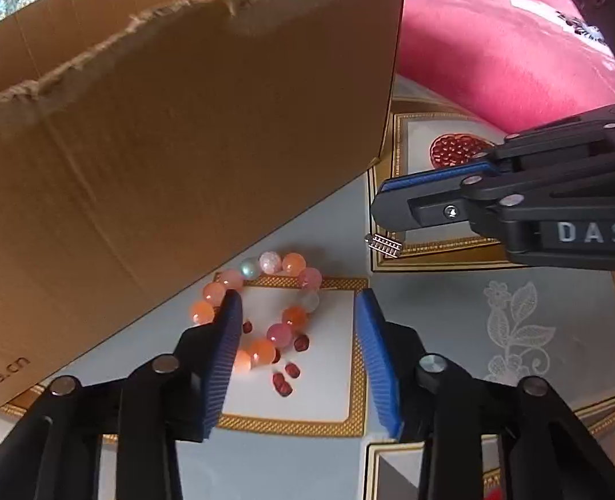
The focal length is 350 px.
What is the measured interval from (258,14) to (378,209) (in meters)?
0.093

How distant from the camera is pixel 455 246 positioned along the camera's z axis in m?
0.159

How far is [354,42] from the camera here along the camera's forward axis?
11.9 cm

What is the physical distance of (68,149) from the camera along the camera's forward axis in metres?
0.077

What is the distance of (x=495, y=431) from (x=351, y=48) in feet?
0.448

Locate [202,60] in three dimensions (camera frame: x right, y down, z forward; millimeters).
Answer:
(-31, -54, 88)

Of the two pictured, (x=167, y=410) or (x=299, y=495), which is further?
(x=299, y=495)

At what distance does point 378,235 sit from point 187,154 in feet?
0.311

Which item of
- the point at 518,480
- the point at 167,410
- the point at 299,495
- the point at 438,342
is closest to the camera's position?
the point at 518,480

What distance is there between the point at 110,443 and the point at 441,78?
0.340 meters

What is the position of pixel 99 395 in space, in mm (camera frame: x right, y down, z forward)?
(-53, 40, 75)

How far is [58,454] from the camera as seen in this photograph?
0.164ft

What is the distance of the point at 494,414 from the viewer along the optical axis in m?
0.069

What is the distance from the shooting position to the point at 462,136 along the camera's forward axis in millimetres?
204

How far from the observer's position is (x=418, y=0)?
27.1 centimetres

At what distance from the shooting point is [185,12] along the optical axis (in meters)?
0.073

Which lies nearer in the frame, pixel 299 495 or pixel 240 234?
pixel 299 495

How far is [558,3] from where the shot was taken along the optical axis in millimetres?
349

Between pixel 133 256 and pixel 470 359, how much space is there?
136 mm

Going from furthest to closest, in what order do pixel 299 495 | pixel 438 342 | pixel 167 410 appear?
pixel 438 342 → pixel 299 495 → pixel 167 410

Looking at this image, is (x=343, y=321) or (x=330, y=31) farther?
(x=343, y=321)

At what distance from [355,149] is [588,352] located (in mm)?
156

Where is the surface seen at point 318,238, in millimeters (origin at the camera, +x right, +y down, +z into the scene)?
(5, -6, 164)
